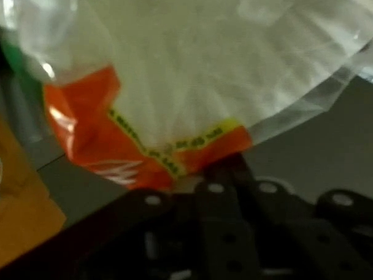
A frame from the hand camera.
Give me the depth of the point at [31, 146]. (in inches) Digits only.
11.8
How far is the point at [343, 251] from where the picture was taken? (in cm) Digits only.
9.9
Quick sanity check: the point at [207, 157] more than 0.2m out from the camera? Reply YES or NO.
NO
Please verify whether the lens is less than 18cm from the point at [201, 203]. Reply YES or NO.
YES
